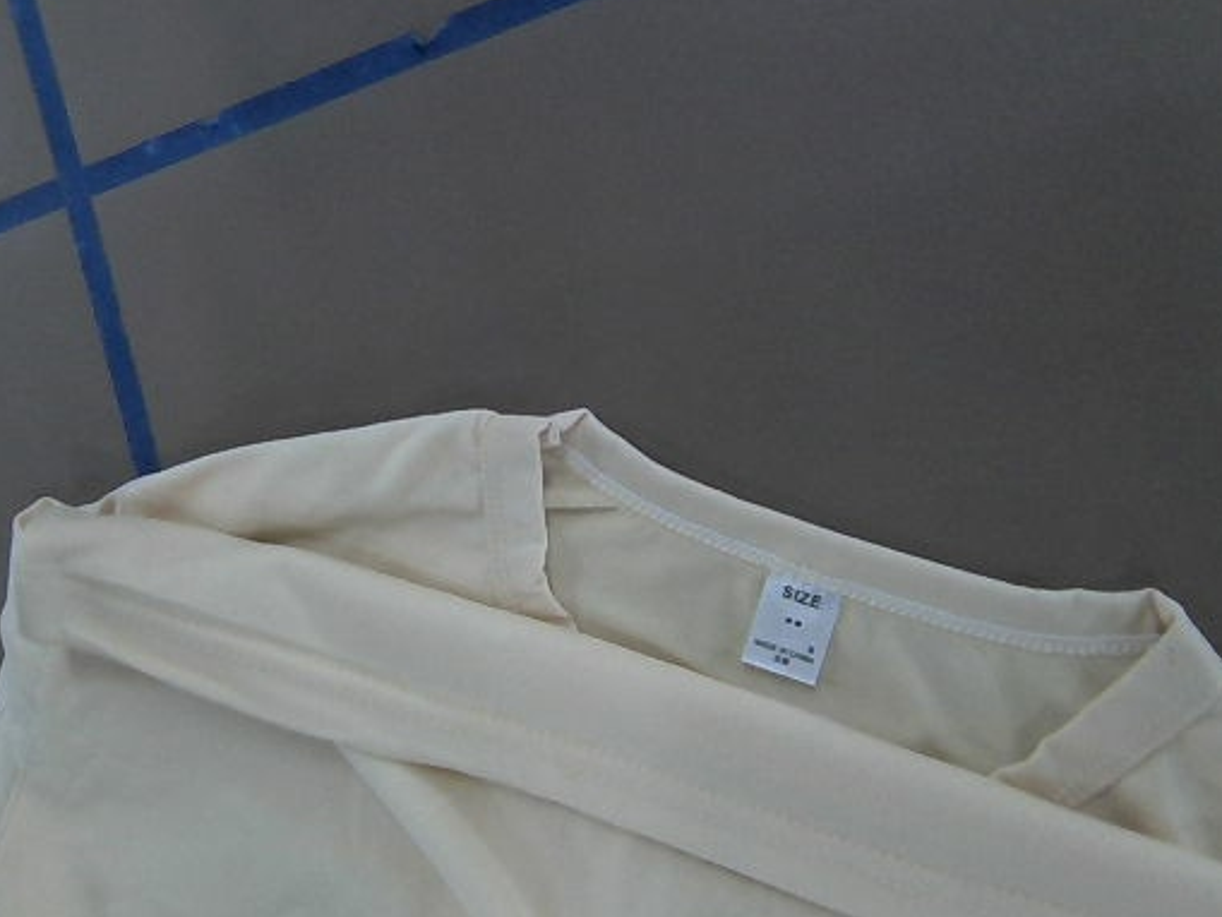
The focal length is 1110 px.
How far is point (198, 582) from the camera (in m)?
0.334
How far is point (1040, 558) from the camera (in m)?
0.284
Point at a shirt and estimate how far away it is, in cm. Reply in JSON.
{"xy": [464, 704], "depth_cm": 31.7}
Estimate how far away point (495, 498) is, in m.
0.318
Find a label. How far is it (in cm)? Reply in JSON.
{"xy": [795, 615], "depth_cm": 30.1}
